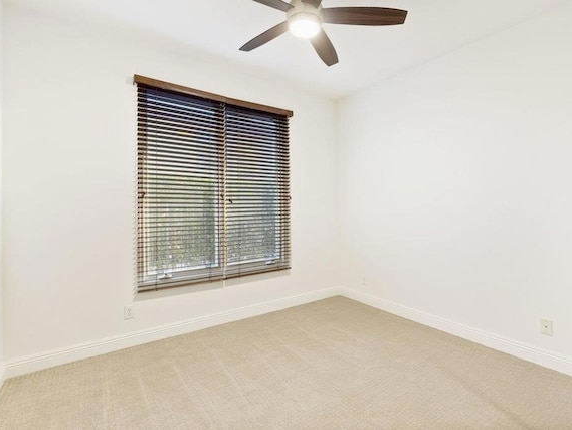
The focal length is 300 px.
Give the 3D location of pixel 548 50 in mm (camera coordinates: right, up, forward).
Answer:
(1911, 1193, 2119)

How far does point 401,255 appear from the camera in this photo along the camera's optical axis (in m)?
3.22

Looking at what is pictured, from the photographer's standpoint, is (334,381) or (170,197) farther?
(170,197)

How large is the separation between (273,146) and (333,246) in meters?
1.51

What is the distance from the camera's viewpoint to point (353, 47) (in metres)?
2.67

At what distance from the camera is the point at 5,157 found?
221cm

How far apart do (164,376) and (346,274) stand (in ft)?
7.98

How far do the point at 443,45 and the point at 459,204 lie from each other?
141cm

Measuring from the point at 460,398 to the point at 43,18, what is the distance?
387 centimetres

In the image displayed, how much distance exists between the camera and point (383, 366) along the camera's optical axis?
222 centimetres

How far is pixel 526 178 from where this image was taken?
2.24m

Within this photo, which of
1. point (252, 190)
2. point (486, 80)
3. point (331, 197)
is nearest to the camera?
point (486, 80)

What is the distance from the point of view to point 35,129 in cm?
231

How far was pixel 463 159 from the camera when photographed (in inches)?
104

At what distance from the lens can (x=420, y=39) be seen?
2.51 m

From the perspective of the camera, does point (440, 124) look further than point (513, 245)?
Yes

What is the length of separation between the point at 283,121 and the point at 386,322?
97.9 inches

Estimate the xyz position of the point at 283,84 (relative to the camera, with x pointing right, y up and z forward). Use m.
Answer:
(-0.02, 1.50, 3.49)

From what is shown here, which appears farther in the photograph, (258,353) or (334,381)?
(258,353)

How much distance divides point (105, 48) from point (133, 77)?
0.27 meters

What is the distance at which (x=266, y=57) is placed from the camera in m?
2.88

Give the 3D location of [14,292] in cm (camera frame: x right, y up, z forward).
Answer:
(-191, -55, 224)

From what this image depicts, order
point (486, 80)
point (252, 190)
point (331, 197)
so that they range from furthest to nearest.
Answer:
1. point (331, 197)
2. point (252, 190)
3. point (486, 80)
